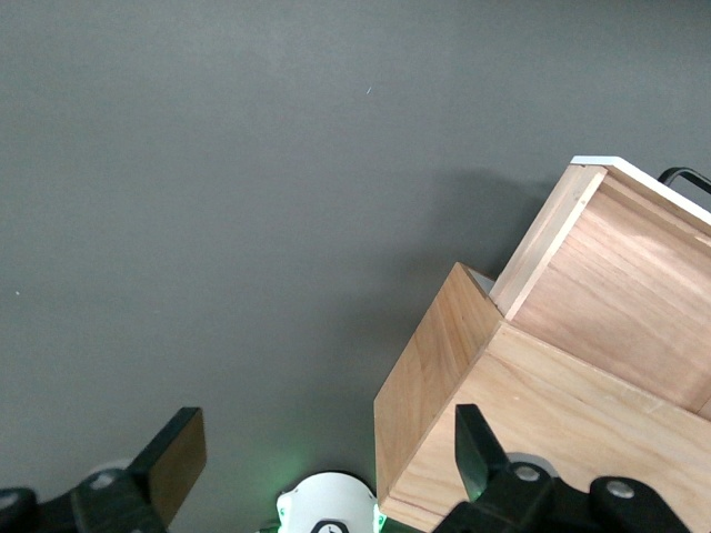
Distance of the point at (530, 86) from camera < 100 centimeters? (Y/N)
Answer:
Y
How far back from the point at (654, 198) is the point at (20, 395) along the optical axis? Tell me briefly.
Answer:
Estimated 28.9 centimeters.
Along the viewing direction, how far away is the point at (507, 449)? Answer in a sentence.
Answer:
Its depth is about 44.7 centimeters.
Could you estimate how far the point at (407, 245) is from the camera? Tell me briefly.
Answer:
About 59.8 centimeters from the camera.
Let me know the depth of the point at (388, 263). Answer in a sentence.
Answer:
Its depth is about 60.6 centimeters.
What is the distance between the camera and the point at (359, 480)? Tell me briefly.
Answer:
Maybe 73.1 centimeters.
